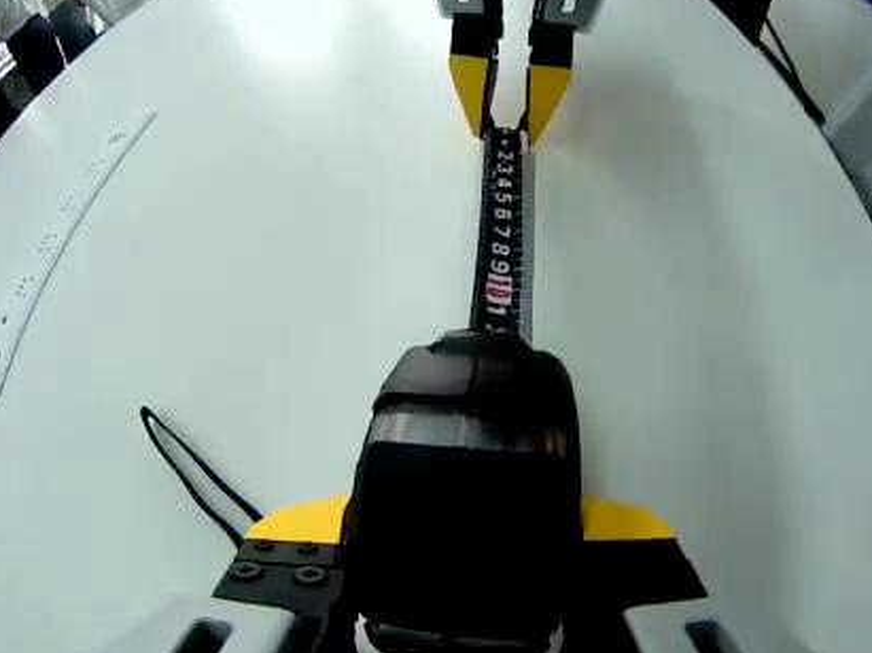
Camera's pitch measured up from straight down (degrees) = 30
